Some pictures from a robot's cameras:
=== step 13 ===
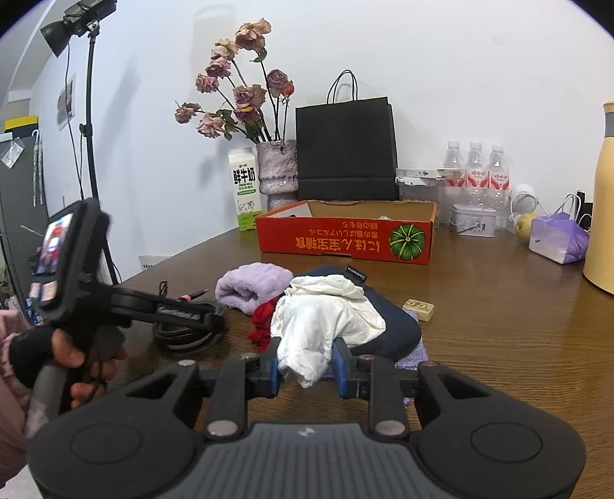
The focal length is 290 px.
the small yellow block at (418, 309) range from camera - 11 inches
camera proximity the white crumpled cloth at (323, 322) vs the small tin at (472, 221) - the white crumpled cloth
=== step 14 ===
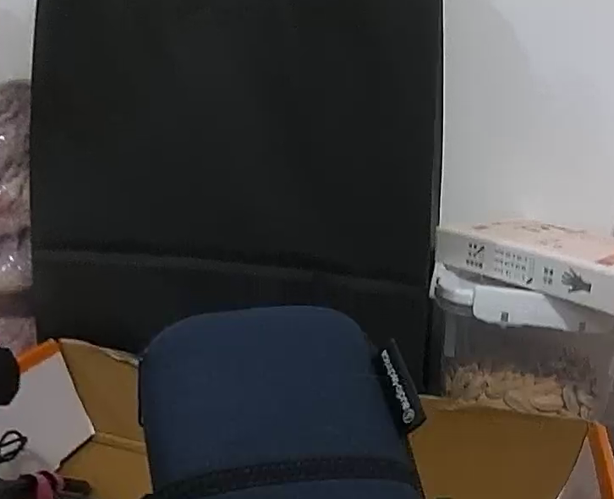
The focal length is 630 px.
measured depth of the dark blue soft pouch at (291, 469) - 5 inches
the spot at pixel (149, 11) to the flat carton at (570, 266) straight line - 10 inches
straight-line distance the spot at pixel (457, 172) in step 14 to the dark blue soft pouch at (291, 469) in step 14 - 13 inches
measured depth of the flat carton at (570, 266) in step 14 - 11 inches
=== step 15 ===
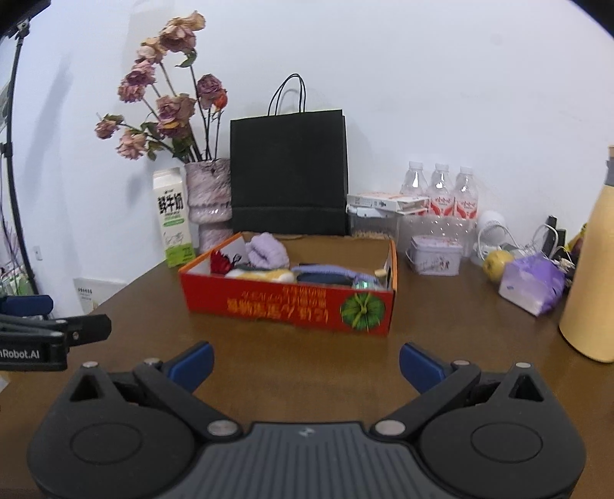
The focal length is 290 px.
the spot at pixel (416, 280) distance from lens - 21 inches
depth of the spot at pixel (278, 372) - 12 inches
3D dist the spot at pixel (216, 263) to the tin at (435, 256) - 16 inches
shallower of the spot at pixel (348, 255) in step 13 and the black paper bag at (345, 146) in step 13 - the spot at pixel (348, 255) in step 13
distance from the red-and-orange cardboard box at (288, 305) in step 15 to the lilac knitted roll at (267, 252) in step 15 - 7 inches
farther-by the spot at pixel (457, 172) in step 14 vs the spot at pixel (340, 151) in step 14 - 4 inches
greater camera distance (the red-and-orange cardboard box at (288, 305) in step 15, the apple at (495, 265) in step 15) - the apple
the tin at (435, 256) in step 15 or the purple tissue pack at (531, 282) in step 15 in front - the purple tissue pack
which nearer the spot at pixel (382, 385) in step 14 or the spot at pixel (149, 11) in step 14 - the spot at pixel (382, 385) in step 14
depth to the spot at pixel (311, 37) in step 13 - 25 inches
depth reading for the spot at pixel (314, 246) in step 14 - 13 inches
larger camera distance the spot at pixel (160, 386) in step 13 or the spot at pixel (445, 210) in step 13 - the spot at pixel (445, 210) in step 13
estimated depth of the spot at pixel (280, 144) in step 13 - 27 inches
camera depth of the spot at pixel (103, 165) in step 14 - 14 inches
